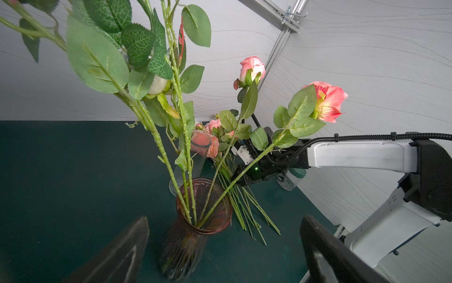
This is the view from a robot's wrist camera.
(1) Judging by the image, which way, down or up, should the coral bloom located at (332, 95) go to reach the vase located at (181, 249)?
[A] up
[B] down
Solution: B
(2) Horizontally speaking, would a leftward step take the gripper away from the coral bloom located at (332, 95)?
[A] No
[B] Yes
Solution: B
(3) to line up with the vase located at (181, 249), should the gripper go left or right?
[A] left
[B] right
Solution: A
